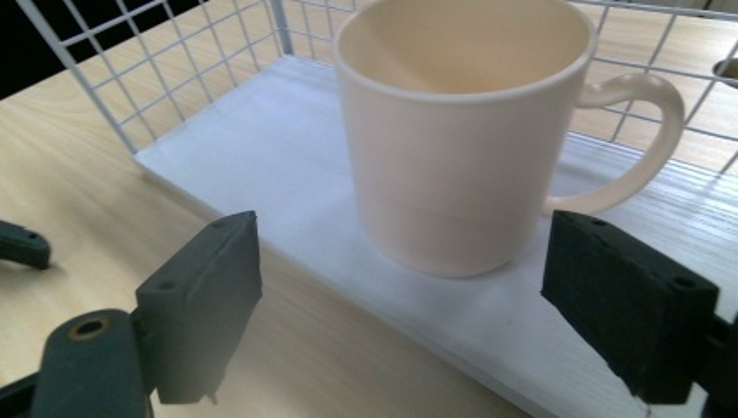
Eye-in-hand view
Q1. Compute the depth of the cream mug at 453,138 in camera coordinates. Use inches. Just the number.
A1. 4

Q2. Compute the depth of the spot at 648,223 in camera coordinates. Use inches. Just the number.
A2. 7

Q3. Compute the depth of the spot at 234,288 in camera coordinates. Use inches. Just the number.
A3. 3

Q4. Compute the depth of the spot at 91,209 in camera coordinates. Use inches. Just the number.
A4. 10

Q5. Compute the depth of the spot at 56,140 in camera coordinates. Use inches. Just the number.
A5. 12

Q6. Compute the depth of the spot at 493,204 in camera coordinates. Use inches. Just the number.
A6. 5

